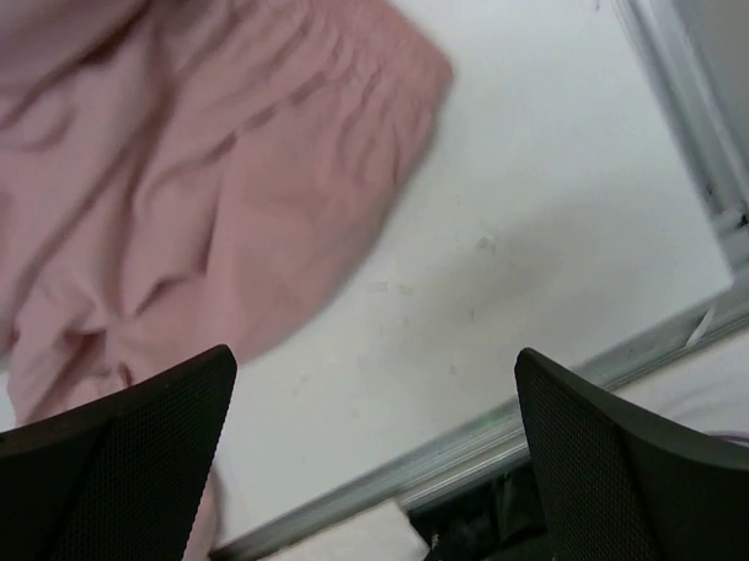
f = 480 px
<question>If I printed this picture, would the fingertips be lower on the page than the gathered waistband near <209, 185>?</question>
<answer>Yes</answer>
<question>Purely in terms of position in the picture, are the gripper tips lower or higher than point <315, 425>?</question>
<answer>Higher</answer>
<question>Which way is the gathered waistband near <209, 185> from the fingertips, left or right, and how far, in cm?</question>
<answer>Left 12.0 cm</answer>
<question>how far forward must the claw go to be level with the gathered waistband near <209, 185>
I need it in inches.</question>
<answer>7.3 in</answer>
